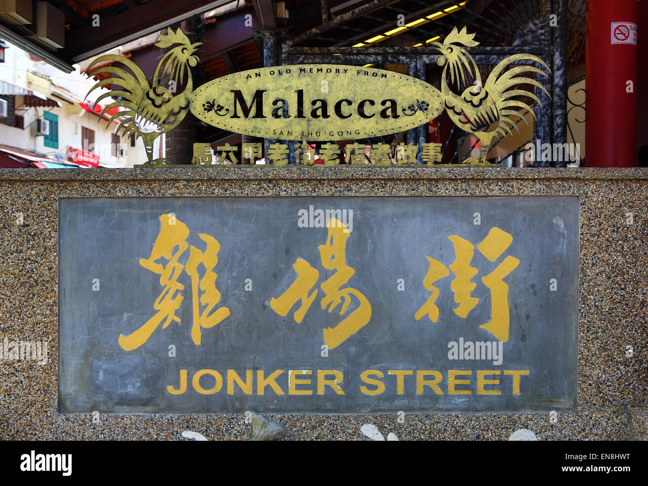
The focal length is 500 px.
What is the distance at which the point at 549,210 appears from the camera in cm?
368

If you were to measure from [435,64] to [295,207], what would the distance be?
3.54m

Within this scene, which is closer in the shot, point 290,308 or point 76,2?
point 290,308

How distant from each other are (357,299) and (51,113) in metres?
23.7

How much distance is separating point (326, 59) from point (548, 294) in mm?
3478

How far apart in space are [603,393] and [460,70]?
2616 mm

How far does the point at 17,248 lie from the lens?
3662 millimetres

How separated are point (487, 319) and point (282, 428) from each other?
1684 mm

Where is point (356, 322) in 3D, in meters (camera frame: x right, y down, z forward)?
(0.24, 0.59, 3.71)

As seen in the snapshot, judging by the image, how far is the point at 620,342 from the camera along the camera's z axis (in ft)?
12.0

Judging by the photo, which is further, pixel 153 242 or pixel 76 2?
pixel 76 2

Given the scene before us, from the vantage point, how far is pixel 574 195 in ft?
12.0

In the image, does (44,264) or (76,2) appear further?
(76,2)

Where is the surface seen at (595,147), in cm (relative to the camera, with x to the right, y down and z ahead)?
(263, -93, 488)

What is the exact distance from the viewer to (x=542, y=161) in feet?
16.7

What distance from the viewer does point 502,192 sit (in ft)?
12.0

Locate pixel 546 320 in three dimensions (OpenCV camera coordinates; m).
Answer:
(1.63, 0.57, 3.69)

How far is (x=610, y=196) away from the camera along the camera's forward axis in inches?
143

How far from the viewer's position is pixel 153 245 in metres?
3.71

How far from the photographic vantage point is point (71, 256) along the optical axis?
146 inches

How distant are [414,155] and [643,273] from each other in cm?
187
